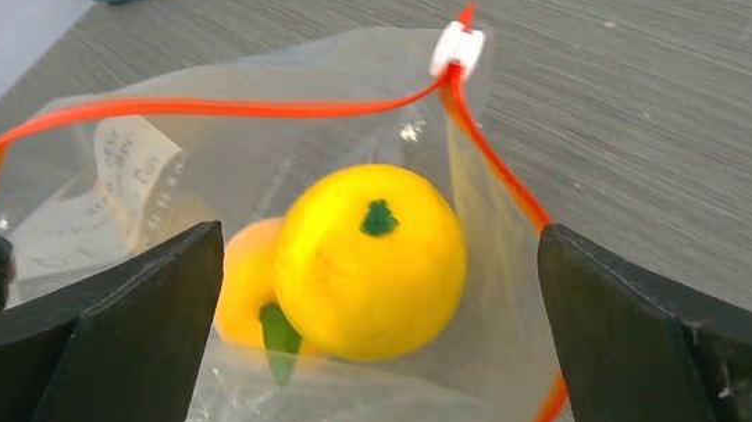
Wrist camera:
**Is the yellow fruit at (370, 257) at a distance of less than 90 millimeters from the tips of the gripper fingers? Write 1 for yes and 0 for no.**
1

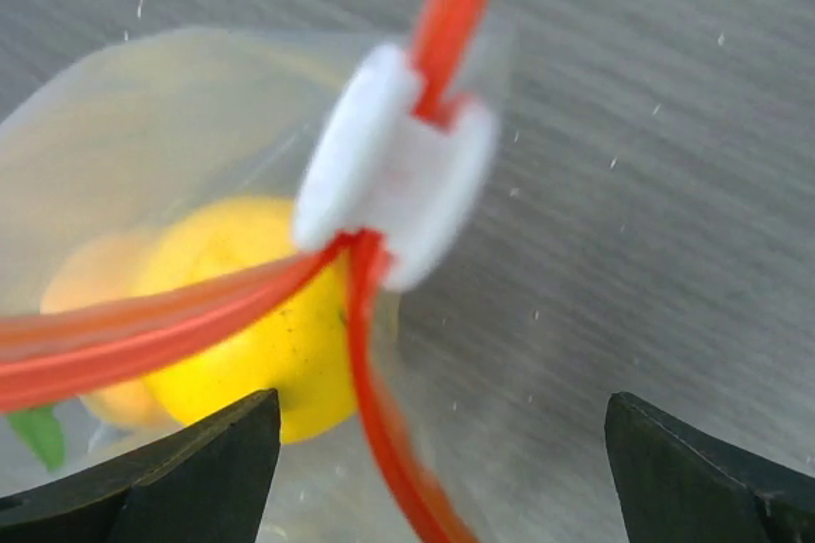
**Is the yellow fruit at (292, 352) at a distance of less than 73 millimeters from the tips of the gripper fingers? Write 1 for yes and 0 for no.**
1

